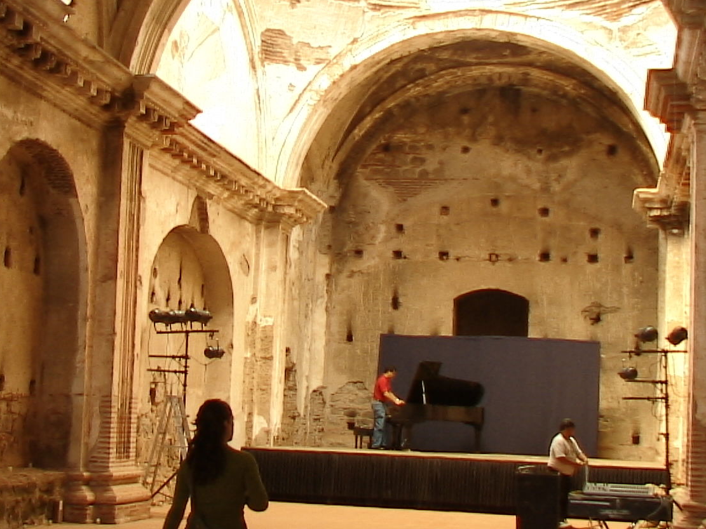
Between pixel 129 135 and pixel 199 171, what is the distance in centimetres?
271

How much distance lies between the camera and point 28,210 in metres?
12.8

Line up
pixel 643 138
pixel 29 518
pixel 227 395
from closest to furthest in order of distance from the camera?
1. pixel 29 518
2. pixel 227 395
3. pixel 643 138

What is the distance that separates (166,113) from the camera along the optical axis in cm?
1404

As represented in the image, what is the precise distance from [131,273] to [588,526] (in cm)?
602

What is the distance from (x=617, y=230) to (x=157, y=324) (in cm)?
1032

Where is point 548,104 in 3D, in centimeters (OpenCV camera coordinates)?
(365, -301, 2364)

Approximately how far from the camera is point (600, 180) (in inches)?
918

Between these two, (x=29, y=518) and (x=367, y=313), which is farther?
(x=367, y=313)

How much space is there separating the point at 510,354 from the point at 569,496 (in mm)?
12157

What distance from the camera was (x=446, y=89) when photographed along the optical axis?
23.5 m

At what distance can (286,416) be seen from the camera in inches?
821

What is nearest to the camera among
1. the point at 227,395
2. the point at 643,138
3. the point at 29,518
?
the point at 29,518

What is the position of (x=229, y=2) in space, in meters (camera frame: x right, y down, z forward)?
(-1.83, -3.89, 18.31)

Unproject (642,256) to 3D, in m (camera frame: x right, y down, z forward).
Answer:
(5.22, -0.14, 22.98)

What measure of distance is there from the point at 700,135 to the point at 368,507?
7605 mm

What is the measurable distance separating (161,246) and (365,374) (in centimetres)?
784

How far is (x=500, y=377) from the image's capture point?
22.0 metres

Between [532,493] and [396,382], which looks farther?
[396,382]

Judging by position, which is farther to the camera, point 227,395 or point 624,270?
point 624,270

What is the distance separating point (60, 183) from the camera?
1274 cm

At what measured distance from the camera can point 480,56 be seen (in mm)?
22111

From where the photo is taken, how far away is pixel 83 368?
13.0 metres
